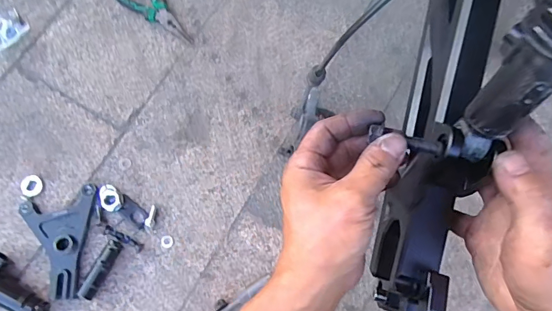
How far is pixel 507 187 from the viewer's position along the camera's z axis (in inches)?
9.45

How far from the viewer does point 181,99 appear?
58.4 centimetres

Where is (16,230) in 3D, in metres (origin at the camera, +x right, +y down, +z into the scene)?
(-0.344, 0.099, 0.513)

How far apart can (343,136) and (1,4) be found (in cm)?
59.6

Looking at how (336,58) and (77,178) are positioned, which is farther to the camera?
(336,58)

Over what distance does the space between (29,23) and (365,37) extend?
51.1 cm

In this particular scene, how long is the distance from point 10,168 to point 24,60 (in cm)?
16.4

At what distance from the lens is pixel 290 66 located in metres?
0.611

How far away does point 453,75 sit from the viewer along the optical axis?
0.316m

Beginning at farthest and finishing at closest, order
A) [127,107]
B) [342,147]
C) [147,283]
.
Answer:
1. [127,107]
2. [147,283]
3. [342,147]

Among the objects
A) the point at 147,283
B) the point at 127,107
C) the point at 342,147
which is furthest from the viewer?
the point at 127,107

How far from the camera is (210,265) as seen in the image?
1.727ft

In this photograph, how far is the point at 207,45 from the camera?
1.993 feet

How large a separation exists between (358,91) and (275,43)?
5.72 inches

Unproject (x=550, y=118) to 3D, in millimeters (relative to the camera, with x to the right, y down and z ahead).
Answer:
(404, -55, 622)

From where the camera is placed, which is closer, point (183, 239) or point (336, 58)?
point (183, 239)

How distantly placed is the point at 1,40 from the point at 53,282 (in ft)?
1.175

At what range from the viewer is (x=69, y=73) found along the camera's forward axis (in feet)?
1.899

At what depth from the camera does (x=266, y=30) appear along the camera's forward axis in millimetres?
622

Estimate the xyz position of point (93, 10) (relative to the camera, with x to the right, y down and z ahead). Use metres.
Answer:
(-0.281, -0.223, 0.605)

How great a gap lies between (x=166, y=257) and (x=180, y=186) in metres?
0.096

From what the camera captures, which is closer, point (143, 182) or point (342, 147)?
point (342, 147)

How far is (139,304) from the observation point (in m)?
0.507
